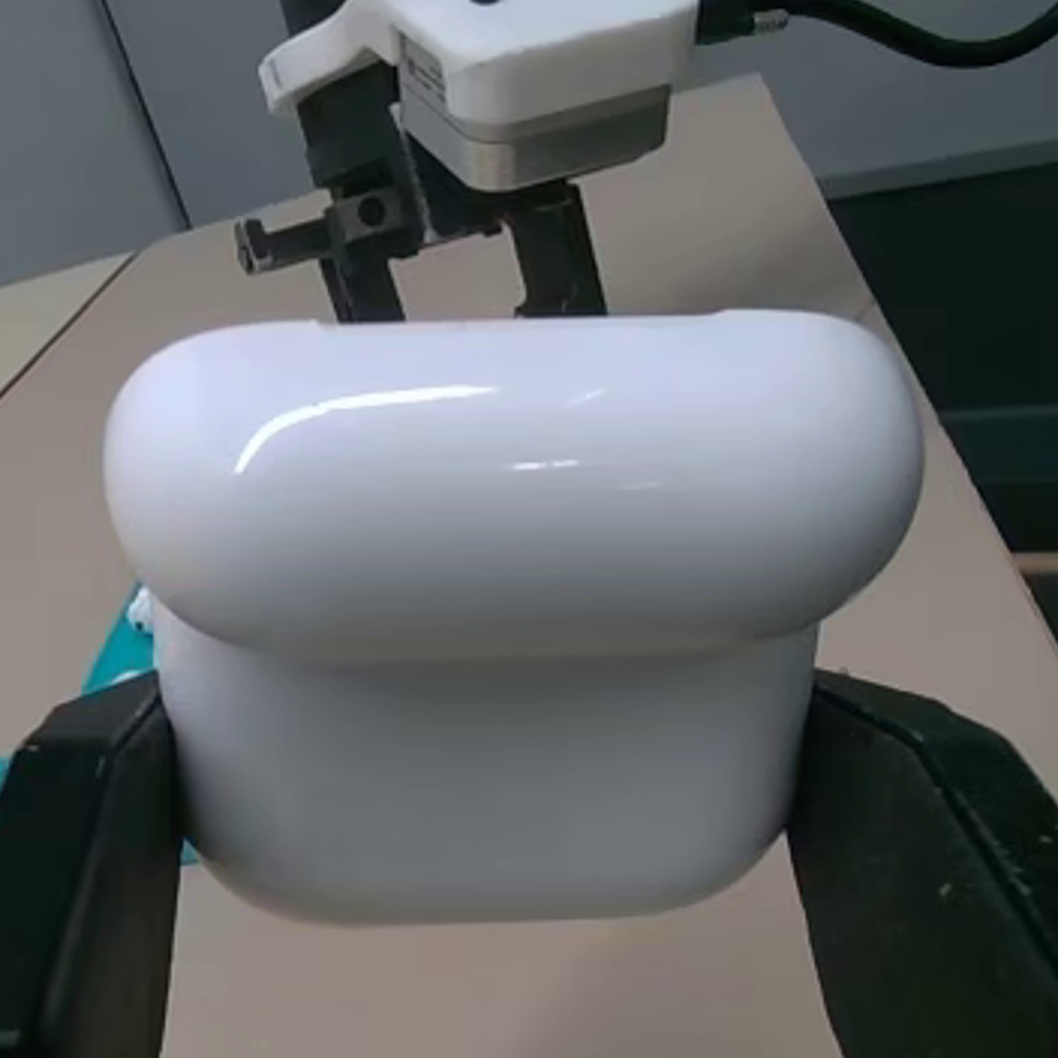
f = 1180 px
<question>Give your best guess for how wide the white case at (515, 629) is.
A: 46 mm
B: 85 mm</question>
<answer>A: 46 mm</answer>
